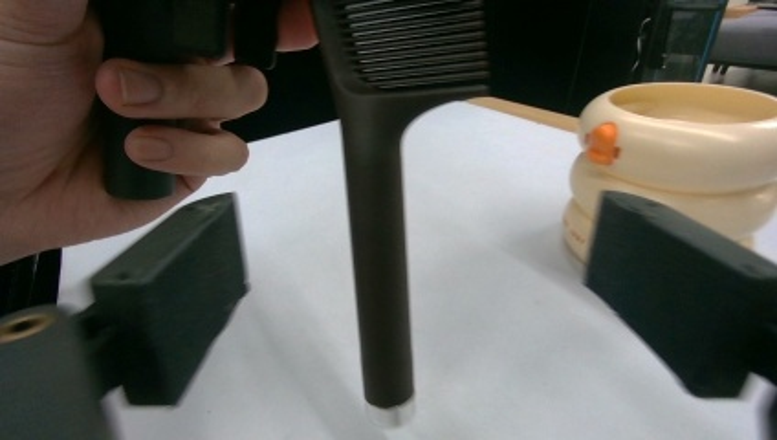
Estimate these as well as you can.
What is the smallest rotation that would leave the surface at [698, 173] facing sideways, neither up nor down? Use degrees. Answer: 9
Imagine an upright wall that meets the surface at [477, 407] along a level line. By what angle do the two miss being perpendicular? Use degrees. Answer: 0
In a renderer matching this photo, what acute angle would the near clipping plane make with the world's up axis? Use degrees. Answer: 32
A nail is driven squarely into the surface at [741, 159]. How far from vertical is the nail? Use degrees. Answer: 86
